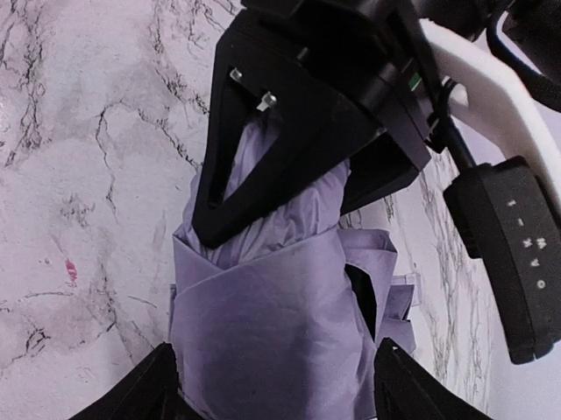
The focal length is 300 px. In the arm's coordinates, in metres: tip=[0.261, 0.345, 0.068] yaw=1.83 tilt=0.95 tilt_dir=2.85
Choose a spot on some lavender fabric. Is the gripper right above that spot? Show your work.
Lavender fabric: at (269, 336)
Spot straight below the gripper: (276, 361)
Offset right in the picture ≈ -0.004 m
Offset up in the picture ≈ 0.009 m
Picture right, in the arm's axes = (cos(yaw), sin(yaw)) = (cos(1.83), sin(1.83)) = (-0.256, 0.967)
Picture up, in the arm's axes = (-sin(yaw), cos(yaw)) = (-0.967, -0.256)
Move = offset right * picture right + offset up * picture up = -0.004 * (-0.256, 0.967) + 0.009 * (-0.967, -0.256) = (-0.008, -0.006) m
New position = tip + move = (0.261, 0.345) + (-0.008, -0.006) = (0.253, 0.339) m
Distance to move = sqrt((-0.008)^2 + (-0.006)^2) = 0.010 m
Lined up (within 0.02 m)? 0.010 < 0.02, so yes
